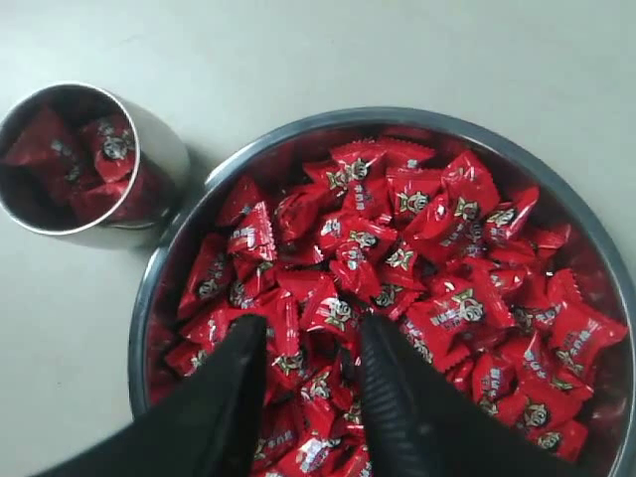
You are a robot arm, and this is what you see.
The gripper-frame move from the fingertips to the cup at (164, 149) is 6.9cm to the left, 2.2cm up and 12.5cm forward.
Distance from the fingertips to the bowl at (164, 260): 13.8cm.
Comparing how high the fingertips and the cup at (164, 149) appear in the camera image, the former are lower.
